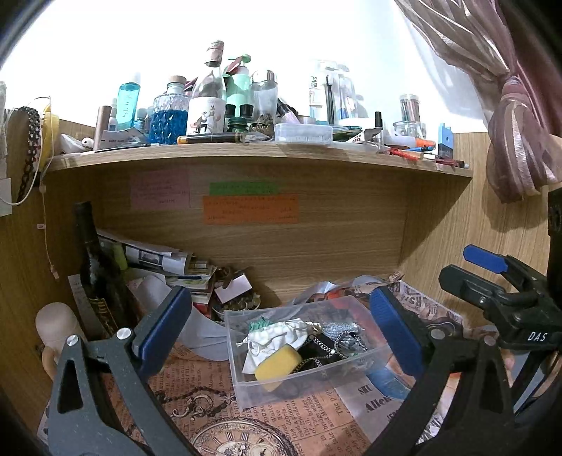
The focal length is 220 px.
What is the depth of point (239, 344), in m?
0.296
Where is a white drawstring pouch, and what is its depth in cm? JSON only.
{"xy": [266, 341], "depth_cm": 28.2}
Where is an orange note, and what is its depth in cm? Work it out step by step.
Location: (272, 208)
Endpoints: (203, 210), (298, 209)
Span in pixels = sqrt((298 - 203)^2 + (210 - 209)^2) = 95 px
Actual span ≈ 20.6 cm
Depth = focal length * actual span / span in pixels = 220 * 20.6 / 95 = 47.7 cm
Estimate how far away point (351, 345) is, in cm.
30.4
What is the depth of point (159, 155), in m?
0.205
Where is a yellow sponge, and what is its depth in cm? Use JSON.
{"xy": [280, 364], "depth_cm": 22.9}
